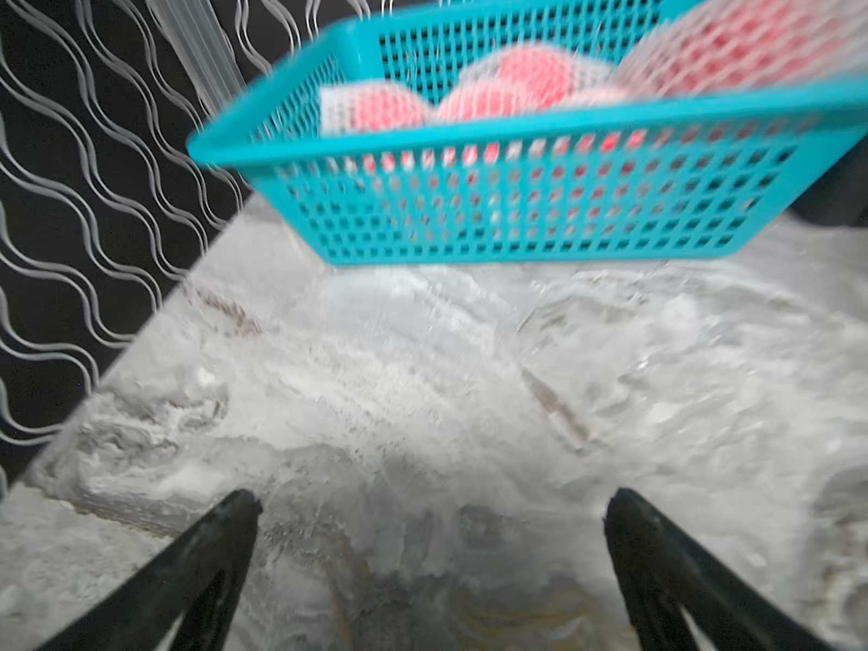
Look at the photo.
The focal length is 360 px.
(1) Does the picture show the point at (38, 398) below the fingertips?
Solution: No.
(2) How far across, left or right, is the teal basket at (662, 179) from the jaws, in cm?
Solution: Probably 11.2 centimetres to the right.
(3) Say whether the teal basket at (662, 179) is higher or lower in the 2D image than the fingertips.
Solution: In the 2D image, the teal basket at (662, 179) appears higher than the fingertips.
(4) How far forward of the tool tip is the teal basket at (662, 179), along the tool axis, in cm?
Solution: About 12.6 centimetres, forward only.
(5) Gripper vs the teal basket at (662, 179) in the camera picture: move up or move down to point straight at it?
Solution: Move the hand up.
